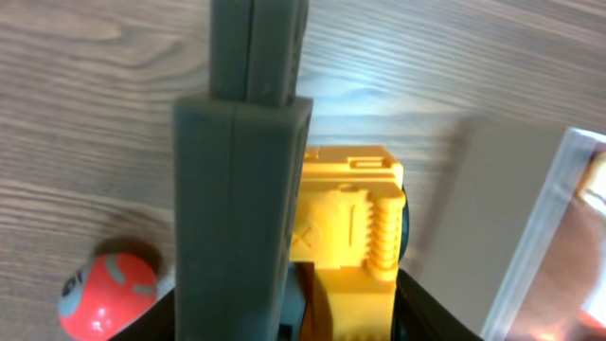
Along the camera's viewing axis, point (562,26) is 24 centimeters out.
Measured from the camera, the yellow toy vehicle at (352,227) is 7 centimeters away.
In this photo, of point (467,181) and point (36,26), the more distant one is point (467,181).
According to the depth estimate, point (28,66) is 21 centimeters from the camera.
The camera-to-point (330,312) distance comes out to 7 centimeters.
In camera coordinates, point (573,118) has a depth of 26 centimeters.
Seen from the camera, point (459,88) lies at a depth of 24 centimeters.
